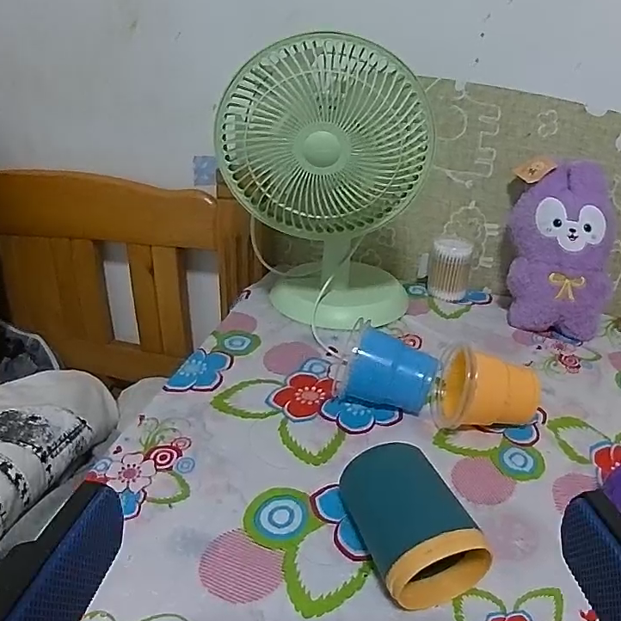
**If this image had been mistakenly mirrored left-to-right, on which side of the blue cup at 384,372 would the purple plush toy appear, left or right?**
left

**Which direction should a lid resting on the purple plush toy be shifted in the image to cover the green desk fan instead, left or right?**
left

**Which object has less sideways clearance from the picture's left border, the orange cup at 479,388 or the green desk fan?**
the green desk fan

**If the camera rolled a half turn around its lens axis, which side of the image would the orange cup at 479,388 be on, left or right?**
left

